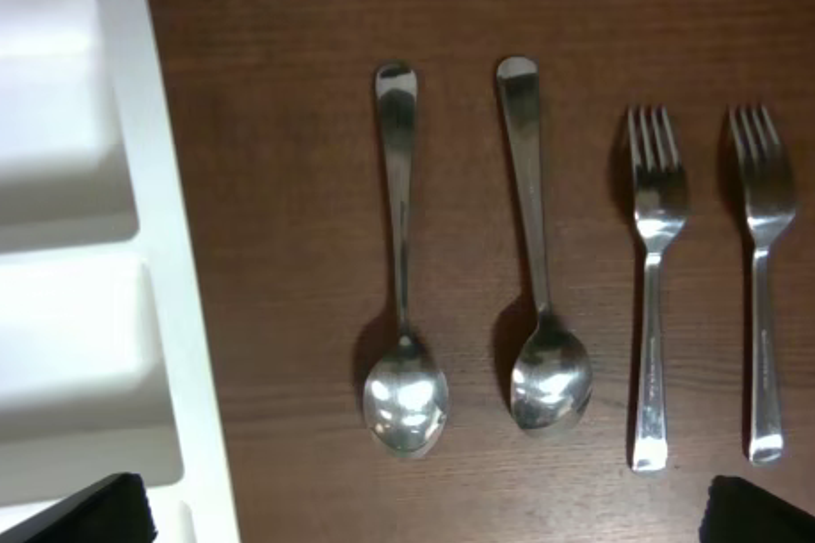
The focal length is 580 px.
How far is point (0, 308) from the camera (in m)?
0.269
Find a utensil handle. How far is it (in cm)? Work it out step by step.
Position in the image: (518, 81)
Edges: (515, 57), (541, 314)
Apparent span = sqrt((541 - 515)^2 + (314 - 57)^2) = 258 px
Physical span ≈ 12.3 cm
Depth = focal length * physical span / apparent span = 580 * 12.3 / 258 = 27.7 cm
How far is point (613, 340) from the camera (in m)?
0.296
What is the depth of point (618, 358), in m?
0.297
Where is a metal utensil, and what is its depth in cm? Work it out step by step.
Position in the image: (408, 389)
Edges: (405, 64), (405, 456)
Apparent span = 456 - 64 = 392 px
Physical span ≈ 19.0 cm
Depth = focal length * physical span / apparent span = 580 * 19.0 / 392 = 28.1 cm
